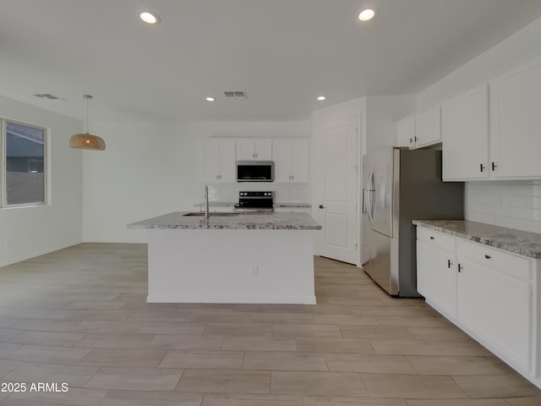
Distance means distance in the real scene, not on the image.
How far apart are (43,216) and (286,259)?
4.76m

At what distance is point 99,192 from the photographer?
5359mm

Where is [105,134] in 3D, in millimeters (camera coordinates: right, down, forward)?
(-3583, -1494, 5297)

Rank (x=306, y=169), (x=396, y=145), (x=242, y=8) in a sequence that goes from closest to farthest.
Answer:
(x=242, y=8), (x=396, y=145), (x=306, y=169)

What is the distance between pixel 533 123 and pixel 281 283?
2461 millimetres

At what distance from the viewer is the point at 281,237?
2.63m

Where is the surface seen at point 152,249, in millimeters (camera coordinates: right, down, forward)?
(-1295, 506, 2684)

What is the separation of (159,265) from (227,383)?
5.01ft

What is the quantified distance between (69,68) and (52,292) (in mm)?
2645

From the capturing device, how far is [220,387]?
60.9 inches

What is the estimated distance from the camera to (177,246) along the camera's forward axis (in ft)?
8.75

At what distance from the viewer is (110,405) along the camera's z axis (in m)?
1.42

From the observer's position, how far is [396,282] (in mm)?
2779

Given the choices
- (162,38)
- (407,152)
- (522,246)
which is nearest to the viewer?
(522,246)

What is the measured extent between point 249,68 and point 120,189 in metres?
4.15

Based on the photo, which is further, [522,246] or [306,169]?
[306,169]

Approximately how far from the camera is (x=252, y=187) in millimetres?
5250

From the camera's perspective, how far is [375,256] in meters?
3.14

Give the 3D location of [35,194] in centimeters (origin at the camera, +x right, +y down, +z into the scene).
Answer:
(-431, -15, 448)

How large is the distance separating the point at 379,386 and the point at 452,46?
121 inches

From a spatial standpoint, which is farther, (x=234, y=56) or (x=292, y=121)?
(x=292, y=121)

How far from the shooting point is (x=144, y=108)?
14.3ft

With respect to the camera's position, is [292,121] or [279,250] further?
[292,121]
